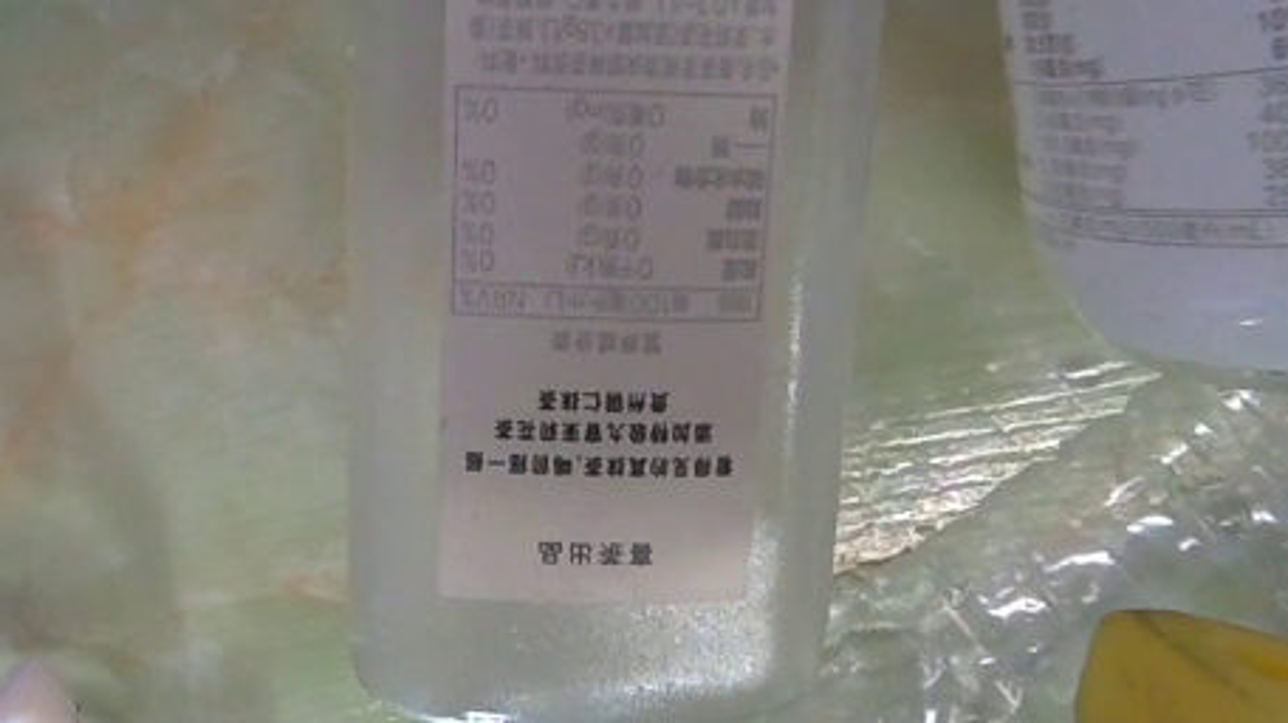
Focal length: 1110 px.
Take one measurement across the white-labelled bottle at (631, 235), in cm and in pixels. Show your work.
Real span: about 5.1 cm
Endpoints: (351, 233), (857, 238)
Span in the image = sqrt((857 - 351)^2 + (238 - 233)^2) = 506 px
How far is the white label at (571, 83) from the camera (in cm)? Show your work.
Real span: about 3.2 cm
Endpoints: (450, 81), (781, 88)
Span in the image = sqrt((781 - 450)^2 + (88 - 81)^2) = 331 px
Depth = focal length * real span / span in the image = 1110 * 3.2 / 331 = 10.7 cm
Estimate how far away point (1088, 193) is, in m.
0.124
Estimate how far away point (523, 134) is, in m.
0.107
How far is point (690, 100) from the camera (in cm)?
10.7
